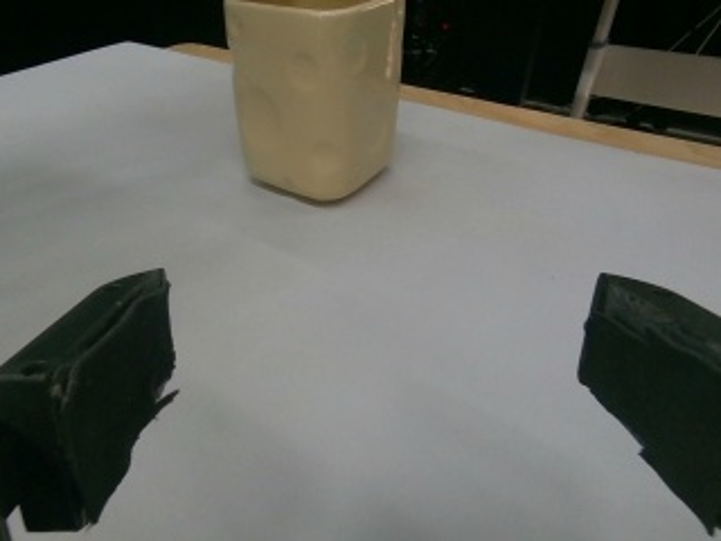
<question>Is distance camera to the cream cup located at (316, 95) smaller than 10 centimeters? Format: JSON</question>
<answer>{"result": false}</answer>
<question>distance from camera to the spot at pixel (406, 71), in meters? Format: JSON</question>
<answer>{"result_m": 1.765}</answer>
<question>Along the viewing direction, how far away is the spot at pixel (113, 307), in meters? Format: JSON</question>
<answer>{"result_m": 0.072}</answer>
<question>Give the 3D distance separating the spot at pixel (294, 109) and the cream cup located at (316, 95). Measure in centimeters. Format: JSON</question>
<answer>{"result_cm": 1.7}</answer>
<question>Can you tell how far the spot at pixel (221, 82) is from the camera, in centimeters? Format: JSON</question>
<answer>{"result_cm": 48.5}</answer>
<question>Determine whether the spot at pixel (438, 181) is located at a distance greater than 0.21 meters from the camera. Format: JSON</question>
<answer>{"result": true}</answer>
